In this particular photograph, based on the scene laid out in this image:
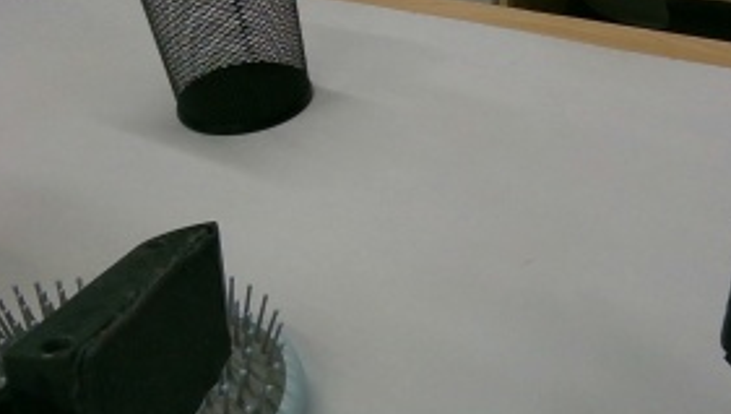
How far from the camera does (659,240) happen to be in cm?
22.1

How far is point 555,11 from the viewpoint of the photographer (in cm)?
170.8

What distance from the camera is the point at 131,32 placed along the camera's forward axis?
47.2 cm

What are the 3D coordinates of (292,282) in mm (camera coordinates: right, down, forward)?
(-28, 30, 228)

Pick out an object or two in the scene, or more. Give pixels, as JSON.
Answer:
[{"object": "mesh cup", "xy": [219, 22]}]

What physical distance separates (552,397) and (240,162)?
19.7cm

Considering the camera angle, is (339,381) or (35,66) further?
(35,66)

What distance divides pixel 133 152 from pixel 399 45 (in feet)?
0.63

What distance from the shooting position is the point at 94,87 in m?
0.39

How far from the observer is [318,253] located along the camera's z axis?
240mm

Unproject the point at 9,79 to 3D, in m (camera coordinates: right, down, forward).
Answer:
(-0.244, -0.088, 0.417)

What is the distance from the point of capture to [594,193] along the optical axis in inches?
9.85

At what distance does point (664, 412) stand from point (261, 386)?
0.12 m

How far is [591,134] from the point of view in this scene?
11.38 inches

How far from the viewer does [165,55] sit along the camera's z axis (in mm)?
311

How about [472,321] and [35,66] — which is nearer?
[472,321]

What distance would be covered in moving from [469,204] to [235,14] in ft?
0.49
